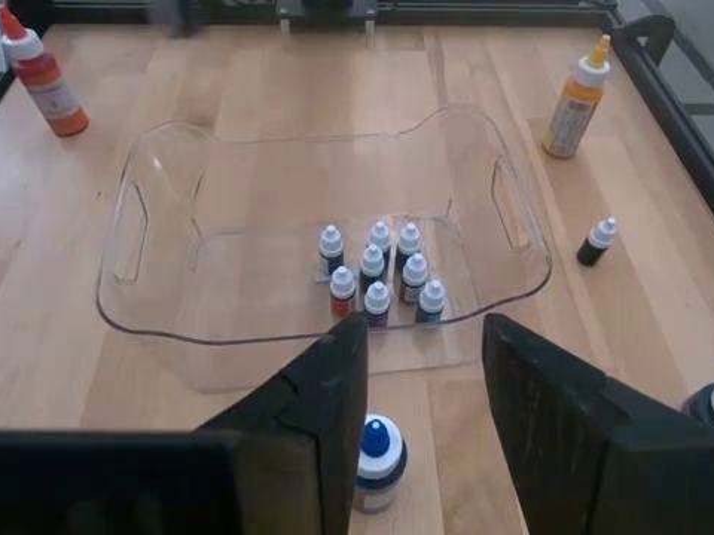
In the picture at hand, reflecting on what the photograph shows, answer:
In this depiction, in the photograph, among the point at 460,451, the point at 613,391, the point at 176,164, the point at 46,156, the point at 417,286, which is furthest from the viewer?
the point at 46,156

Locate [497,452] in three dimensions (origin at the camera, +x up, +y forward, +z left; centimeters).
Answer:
(-12.2, 31.4, -9.3)

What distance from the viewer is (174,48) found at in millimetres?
604

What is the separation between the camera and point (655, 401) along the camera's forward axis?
2.53 inches

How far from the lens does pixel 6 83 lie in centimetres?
55.5

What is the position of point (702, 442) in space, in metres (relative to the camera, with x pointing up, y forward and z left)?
(-0.020, 0.053, -0.039)

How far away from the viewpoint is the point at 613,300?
1.270 feet

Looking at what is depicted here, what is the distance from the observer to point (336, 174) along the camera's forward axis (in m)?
0.47

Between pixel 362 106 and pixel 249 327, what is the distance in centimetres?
29.4

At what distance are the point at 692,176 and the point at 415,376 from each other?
0.36 m

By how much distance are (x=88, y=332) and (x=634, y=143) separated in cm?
54.9

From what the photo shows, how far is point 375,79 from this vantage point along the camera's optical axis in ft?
1.87

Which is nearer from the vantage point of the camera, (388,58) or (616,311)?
(616,311)

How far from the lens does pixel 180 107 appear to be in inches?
20.96

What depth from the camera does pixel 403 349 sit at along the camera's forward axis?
1.179 feet

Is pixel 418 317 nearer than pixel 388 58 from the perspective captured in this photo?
Yes

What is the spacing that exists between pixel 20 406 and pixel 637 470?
0.39m

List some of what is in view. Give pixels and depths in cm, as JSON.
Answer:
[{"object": "blue-capped bottle", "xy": [377, 459], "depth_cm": 23.1}]
